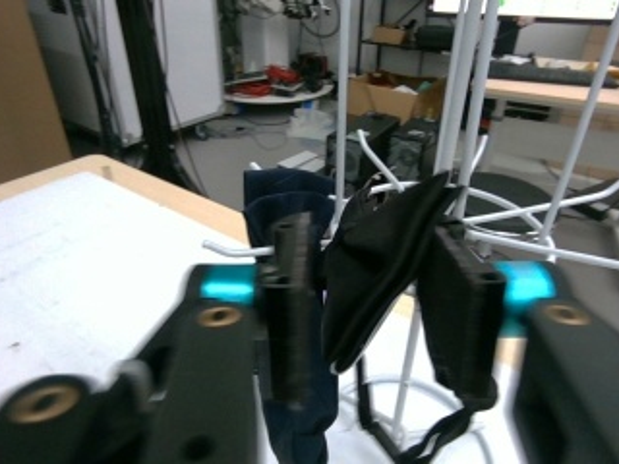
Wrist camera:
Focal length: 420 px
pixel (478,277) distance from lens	7.7 cm
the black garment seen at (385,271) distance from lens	9.9 cm
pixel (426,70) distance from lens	295.8 cm
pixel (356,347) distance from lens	10.9 cm
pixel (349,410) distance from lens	33.9 cm
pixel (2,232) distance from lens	54.9 cm
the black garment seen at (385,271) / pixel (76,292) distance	44.8 cm
